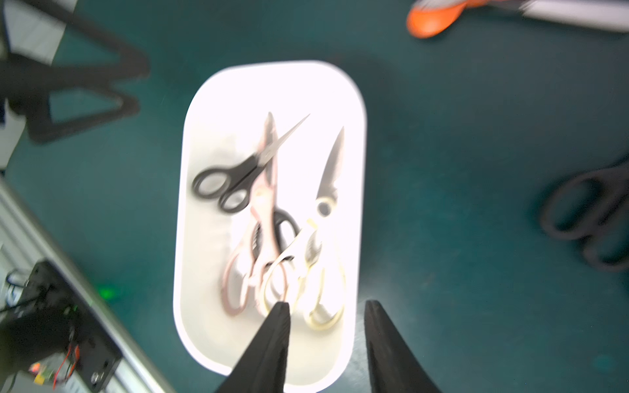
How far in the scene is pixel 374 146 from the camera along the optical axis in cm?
22.7

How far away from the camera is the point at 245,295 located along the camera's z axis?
242 millimetres

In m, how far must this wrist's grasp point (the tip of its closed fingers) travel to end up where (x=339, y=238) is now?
0.137

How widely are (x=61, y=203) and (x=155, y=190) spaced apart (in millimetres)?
186

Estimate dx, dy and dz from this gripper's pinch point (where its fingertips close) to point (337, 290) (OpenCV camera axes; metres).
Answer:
(0.022, 0.041, 0.131)

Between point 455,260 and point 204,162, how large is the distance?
25.2 centimetres

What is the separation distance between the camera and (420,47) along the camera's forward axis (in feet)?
0.722

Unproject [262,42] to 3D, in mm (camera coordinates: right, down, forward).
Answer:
(-63, -170, 264)

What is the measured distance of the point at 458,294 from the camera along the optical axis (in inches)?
8.05

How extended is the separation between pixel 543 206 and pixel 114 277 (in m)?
0.507

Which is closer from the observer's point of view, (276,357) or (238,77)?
(276,357)

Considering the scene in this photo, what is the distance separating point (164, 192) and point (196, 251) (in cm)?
12.5

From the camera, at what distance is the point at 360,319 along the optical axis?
0.741ft

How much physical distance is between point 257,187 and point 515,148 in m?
0.251

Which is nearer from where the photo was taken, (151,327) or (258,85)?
(258,85)

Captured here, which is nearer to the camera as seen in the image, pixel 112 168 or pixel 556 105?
pixel 556 105

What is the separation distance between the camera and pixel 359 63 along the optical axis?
0.769 feet

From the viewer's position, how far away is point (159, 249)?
0.291 metres

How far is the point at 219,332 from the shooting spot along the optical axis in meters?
0.215

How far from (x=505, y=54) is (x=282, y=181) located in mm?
242

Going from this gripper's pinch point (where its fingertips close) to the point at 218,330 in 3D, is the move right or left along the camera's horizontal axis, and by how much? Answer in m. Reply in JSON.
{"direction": "left", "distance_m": 0.096}

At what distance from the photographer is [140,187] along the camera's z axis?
0.990 ft

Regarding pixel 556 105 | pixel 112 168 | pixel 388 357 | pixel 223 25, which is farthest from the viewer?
pixel 112 168

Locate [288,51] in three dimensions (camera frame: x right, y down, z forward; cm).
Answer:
(-3.1, -15.4, 25.5)

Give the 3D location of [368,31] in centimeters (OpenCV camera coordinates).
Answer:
(5.6, -16.1, 23.4)

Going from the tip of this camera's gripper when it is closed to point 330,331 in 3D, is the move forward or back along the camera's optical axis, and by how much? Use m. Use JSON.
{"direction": "forward", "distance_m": 0.106}

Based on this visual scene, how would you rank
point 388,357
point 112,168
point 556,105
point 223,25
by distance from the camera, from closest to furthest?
1. point 388,357
2. point 556,105
3. point 223,25
4. point 112,168
